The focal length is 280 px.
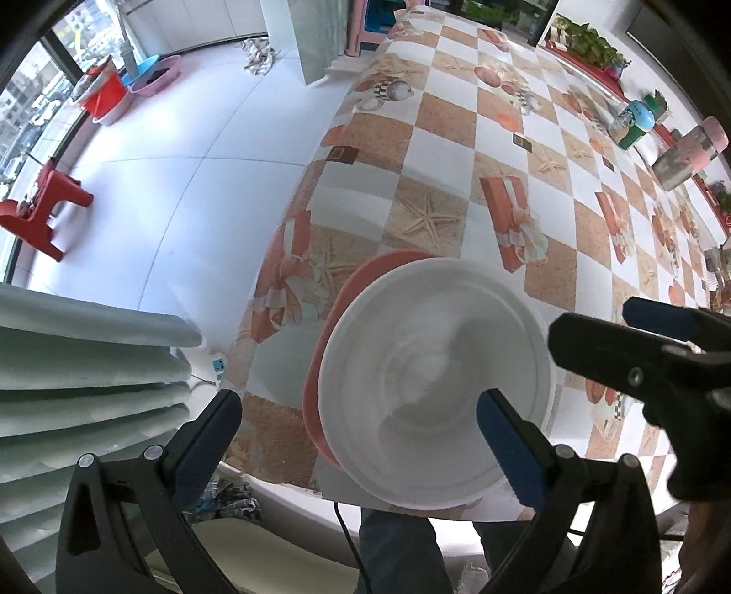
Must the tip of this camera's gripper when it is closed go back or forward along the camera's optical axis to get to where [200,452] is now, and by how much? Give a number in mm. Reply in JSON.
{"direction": "back", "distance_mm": 63}

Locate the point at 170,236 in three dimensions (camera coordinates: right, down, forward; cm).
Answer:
(-72.5, -27.8, 87.7)

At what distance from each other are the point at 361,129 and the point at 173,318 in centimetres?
80.3

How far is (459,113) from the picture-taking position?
254mm

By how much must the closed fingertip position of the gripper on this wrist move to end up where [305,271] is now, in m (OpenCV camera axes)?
(-0.044, -0.066, 0.094)

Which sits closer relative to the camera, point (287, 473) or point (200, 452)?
point (200, 452)

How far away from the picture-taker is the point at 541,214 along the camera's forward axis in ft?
0.777

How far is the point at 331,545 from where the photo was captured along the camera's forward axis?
706 millimetres

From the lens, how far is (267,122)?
95.8 cm

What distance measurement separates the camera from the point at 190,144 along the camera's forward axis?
3.102 feet

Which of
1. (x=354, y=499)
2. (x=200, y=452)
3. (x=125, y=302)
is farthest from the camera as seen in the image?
(x=125, y=302)

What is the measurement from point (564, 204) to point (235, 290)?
881 mm

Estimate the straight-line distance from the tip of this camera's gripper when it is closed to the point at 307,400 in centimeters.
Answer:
6.0

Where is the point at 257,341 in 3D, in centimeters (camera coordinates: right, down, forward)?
(-8.5, 2.6, 22.2)

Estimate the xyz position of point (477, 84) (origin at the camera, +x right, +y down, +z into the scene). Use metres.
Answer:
(0.159, -0.307, 0.268)

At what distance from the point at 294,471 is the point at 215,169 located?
1128mm

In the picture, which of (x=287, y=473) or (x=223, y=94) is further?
(x=223, y=94)

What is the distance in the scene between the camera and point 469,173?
0.242 m

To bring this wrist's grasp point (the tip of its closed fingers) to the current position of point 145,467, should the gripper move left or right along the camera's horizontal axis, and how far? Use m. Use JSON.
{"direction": "left", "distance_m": 0.058}

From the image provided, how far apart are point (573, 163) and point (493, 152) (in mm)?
136

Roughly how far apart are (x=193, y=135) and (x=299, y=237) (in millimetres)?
1269

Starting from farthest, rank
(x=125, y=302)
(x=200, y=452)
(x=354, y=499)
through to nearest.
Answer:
(x=125, y=302)
(x=354, y=499)
(x=200, y=452)

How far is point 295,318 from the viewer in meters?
0.222

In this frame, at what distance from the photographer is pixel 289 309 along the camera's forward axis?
0.223 meters

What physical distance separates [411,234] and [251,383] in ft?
0.599

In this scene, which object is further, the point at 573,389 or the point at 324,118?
the point at 324,118

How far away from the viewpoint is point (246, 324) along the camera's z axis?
0.233 metres
